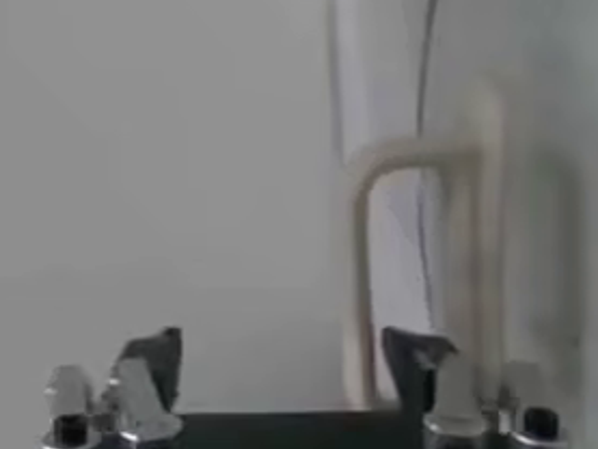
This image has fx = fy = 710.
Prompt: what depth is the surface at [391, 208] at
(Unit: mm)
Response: I'd say 457 millimeters.

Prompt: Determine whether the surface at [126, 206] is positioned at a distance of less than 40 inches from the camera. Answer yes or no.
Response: yes

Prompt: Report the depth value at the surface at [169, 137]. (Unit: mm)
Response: Its depth is about 590 millimeters.

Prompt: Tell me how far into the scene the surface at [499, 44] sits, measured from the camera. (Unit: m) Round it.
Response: I'd estimate 0.25 meters.

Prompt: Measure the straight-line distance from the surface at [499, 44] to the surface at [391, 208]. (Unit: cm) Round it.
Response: 21 centimeters

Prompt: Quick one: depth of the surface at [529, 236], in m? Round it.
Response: Depth: 0.25 meters.

